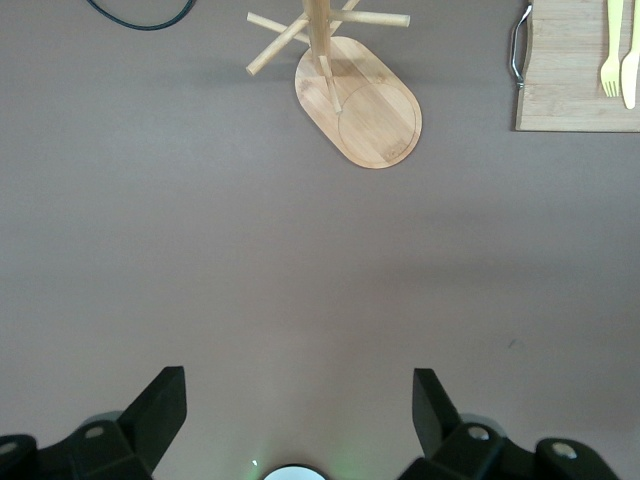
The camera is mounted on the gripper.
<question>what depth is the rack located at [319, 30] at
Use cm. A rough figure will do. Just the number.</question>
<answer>39</answer>
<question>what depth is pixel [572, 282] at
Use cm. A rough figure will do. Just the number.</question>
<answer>65</answer>
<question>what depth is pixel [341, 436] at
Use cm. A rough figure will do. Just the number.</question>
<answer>71</answer>
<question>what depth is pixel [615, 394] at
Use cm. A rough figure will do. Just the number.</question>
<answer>69</answer>
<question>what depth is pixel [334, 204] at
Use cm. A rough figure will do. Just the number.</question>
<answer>63</answer>
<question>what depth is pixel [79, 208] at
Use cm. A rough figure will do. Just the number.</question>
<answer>64</answer>
